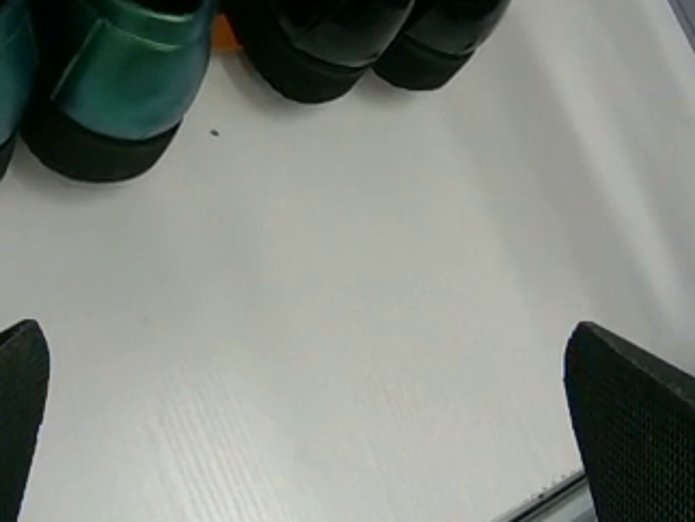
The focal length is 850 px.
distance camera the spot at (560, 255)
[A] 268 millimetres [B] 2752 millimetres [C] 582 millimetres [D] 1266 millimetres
C
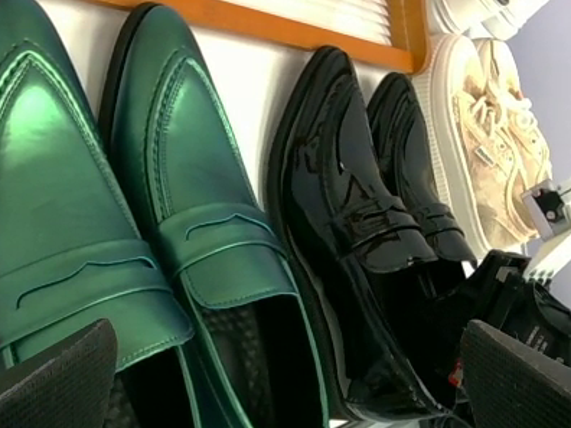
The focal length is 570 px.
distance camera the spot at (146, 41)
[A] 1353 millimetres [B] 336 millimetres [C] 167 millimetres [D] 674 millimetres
B
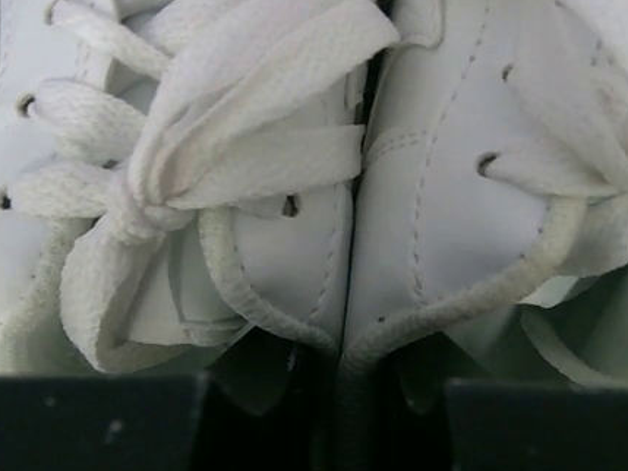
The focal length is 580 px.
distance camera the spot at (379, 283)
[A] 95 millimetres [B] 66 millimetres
A
